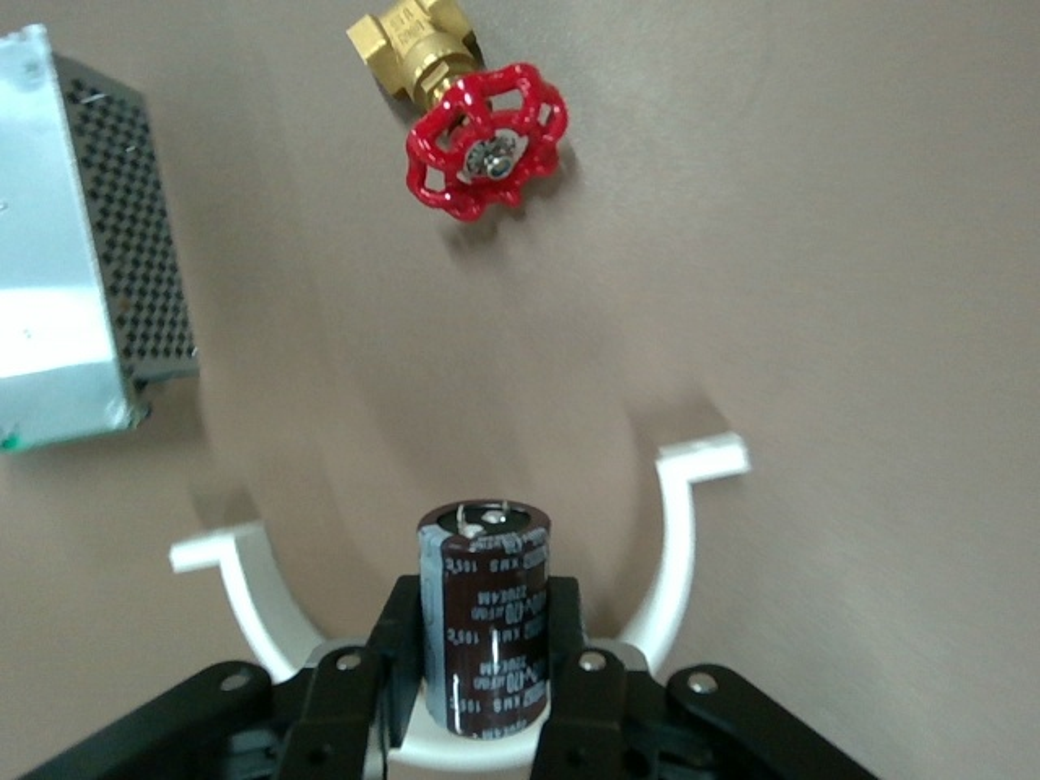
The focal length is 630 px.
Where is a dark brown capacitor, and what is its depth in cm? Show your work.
Pixel: (485, 619)
Endpoints: (484, 499), (484, 738)
Span in the image = 738 − 499 = 239 px
Actual span ≈ 5.2 cm
Distance from the camera = focal length × actual span / span in the image = 630 × 5.2 / 239 = 13.7 cm
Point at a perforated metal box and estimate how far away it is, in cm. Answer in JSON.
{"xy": [72, 309], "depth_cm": 20.3}
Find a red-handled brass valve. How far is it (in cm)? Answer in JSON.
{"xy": [485, 140], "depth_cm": 17.1}
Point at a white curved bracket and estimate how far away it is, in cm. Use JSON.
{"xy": [689, 545], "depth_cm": 18.8}
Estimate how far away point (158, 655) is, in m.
0.25
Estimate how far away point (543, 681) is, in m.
0.14
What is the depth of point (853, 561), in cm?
20.3
